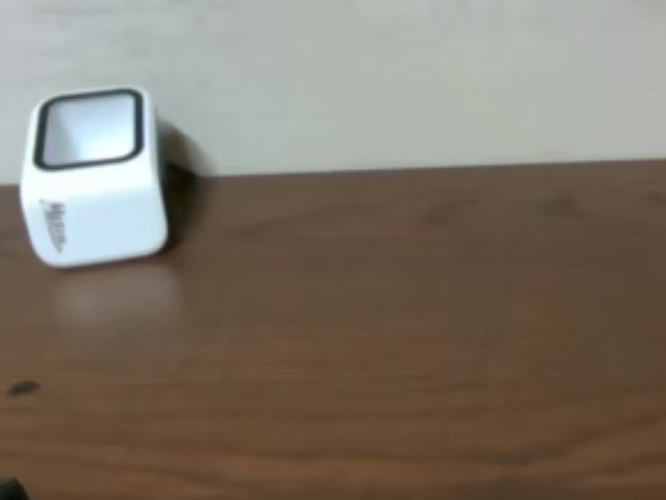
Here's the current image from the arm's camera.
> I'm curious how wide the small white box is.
The width of the small white box is 88 millimeters.
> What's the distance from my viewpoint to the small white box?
From the lens, the small white box is about 475 millimeters away.
